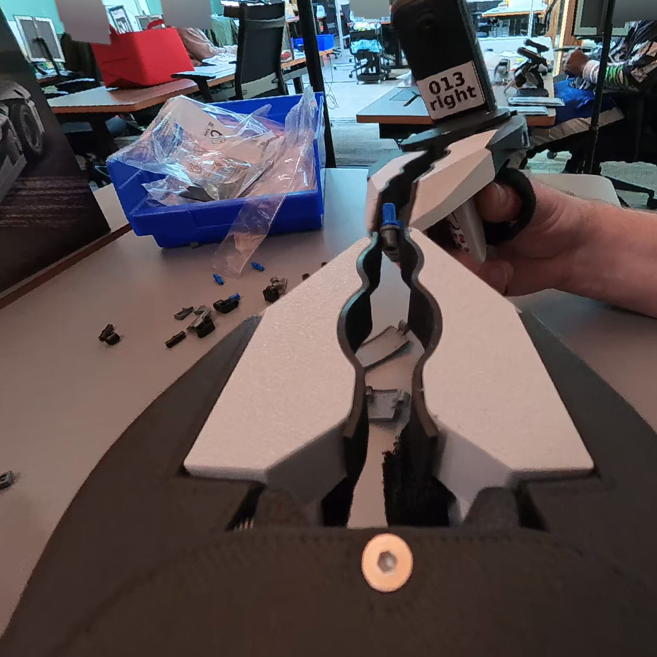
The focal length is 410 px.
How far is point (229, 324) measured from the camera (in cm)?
36.6

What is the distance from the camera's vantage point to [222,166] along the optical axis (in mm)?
491

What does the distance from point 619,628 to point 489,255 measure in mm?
250

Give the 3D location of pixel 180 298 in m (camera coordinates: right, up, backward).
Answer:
(-0.135, 0.033, -0.410)

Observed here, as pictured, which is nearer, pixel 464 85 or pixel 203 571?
pixel 203 571

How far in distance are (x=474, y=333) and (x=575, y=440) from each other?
29 mm

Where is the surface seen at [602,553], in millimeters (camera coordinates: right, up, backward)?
(36, -29, -53)

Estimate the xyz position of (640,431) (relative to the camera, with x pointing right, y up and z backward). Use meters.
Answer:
(0.052, -0.017, -0.064)

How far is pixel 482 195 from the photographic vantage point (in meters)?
0.200

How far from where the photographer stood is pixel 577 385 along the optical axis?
7.3cm

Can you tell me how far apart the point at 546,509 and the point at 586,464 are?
1.1 centimetres

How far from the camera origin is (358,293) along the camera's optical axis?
0.102 meters

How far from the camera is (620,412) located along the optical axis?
68 millimetres

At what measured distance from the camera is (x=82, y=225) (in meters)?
0.521

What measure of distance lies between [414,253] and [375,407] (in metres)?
0.167

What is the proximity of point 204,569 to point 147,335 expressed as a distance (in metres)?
0.344

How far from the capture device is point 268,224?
0.420 metres

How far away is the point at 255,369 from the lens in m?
0.085

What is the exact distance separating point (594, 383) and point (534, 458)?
22 mm
